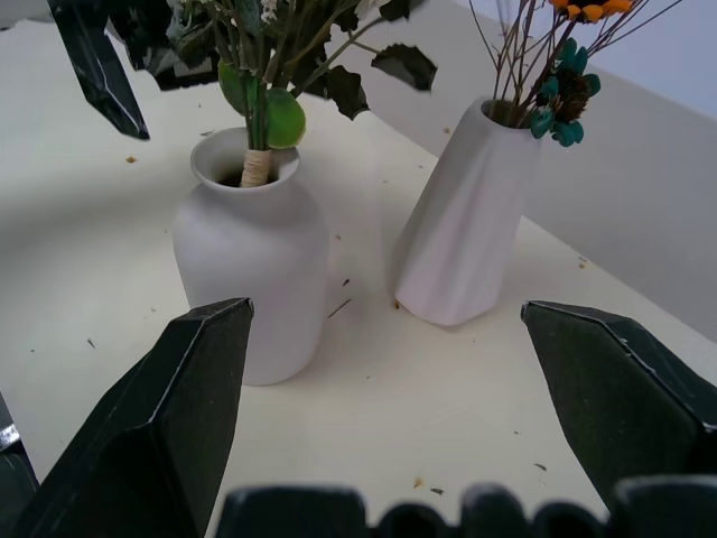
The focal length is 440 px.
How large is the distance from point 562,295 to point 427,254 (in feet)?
0.490

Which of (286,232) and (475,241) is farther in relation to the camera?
(475,241)

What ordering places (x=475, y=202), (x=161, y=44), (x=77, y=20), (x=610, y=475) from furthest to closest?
1. (x=475, y=202)
2. (x=161, y=44)
3. (x=77, y=20)
4. (x=610, y=475)

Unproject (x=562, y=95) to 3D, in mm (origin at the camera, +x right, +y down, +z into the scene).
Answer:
(100, -82, 209)

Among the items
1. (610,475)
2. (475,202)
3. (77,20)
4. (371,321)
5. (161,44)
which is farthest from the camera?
(371,321)

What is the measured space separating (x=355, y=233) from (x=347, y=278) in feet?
0.166

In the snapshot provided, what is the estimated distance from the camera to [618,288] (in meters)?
0.378

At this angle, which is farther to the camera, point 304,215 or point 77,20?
point 304,215

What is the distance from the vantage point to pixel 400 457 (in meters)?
0.257

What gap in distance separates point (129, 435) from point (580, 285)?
388 millimetres

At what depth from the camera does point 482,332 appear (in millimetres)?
328

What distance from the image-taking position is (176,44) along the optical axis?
172mm

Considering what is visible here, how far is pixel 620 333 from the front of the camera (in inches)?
2.86

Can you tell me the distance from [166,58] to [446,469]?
0.263m

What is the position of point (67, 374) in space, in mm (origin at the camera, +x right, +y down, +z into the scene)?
(-171, 64, 261)

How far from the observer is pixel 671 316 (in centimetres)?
36.6

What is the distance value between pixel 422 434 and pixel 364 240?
16.7 cm

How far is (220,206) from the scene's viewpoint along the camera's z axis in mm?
194

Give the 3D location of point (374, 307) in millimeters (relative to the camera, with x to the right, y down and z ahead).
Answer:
(16, 30, 329)

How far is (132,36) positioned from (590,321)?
0.213 m

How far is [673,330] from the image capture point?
1.167 feet

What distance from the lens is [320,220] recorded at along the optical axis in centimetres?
23.1

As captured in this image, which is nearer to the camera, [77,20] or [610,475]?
[610,475]
